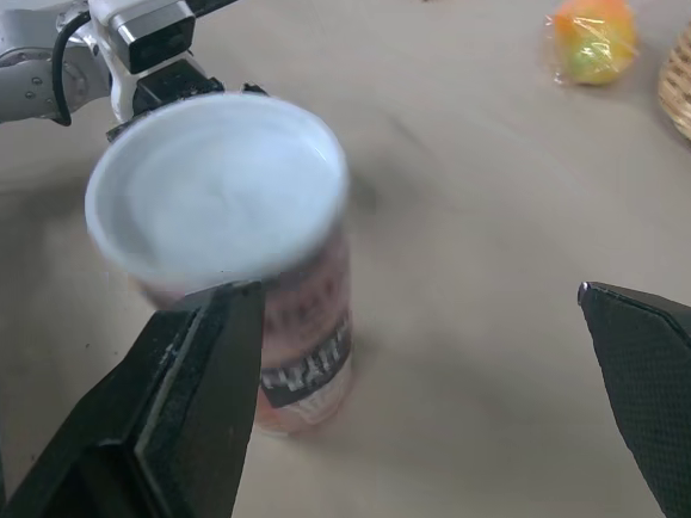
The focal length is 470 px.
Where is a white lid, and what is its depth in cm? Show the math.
Location: (223, 187)
Endpoints: (86, 213), (345, 167)
Apparent span = √((345 - 86)² + (213 - 167)²) = 263 px
Physical span ≈ 6.4 cm
Distance from the camera = focal length × physical span / apparent span = 470 × 6.4 / 263 = 11.4 cm
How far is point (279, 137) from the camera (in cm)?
13.5
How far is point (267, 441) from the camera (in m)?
0.208
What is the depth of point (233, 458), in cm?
7.4
